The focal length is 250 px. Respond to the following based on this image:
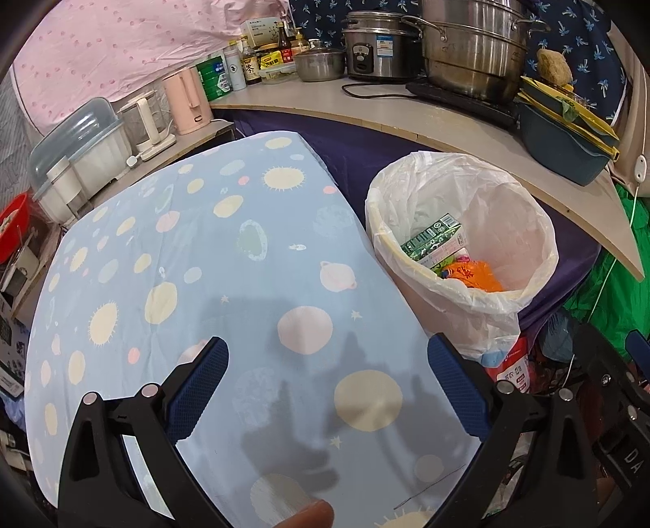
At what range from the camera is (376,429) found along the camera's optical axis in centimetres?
15.8

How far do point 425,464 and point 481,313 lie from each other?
133mm

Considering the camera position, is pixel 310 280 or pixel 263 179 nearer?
pixel 310 280

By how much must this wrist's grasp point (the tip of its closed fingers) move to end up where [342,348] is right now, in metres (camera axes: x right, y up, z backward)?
(0.014, -0.037, -0.073)

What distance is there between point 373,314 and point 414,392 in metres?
0.081

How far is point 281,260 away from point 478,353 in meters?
0.257

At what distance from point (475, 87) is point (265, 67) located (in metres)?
0.864

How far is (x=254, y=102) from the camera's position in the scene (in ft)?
2.005

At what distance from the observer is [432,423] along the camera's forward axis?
0.512 ft

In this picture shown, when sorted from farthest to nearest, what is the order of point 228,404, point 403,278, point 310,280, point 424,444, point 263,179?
point 263,179, point 310,280, point 403,278, point 228,404, point 424,444

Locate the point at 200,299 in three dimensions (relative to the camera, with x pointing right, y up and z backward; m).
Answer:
(-0.133, -0.038, -0.239)

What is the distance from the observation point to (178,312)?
0.230 meters

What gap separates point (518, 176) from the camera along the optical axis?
27.7 cm

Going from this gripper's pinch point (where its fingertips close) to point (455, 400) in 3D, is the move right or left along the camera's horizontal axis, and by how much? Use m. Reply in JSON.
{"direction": "right", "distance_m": 0.051}

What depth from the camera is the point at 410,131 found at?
14.46 inches

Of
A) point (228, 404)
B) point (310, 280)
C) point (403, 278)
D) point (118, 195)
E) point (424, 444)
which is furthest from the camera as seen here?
point (118, 195)

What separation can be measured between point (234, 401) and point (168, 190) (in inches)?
15.30

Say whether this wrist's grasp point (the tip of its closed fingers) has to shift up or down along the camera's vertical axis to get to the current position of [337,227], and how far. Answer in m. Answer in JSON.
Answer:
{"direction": "up", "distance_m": 0.078}

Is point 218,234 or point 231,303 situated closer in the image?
point 231,303

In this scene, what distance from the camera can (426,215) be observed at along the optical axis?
393 millimetres

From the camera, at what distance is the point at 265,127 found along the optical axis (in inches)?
28.62

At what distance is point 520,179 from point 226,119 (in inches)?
35.48

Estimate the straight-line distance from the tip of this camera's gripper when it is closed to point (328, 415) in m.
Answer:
0.091

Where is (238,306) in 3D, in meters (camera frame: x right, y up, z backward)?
(-0.085, -0.042, -0.232)

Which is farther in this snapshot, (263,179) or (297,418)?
(263,179)

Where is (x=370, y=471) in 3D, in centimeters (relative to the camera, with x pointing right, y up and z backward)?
(3.3, -15.4, -13.6)

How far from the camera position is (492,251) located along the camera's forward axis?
1.160ft
